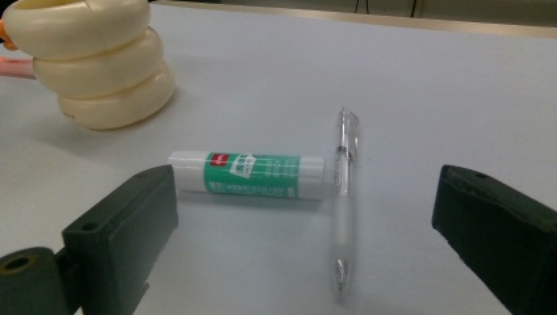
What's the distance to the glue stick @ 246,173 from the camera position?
6.5 in
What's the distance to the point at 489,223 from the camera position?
2.9 in
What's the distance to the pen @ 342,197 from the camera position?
6.7 in
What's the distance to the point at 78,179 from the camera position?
8.2 in
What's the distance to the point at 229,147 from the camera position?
8.5 in
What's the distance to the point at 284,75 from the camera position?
11.5 in
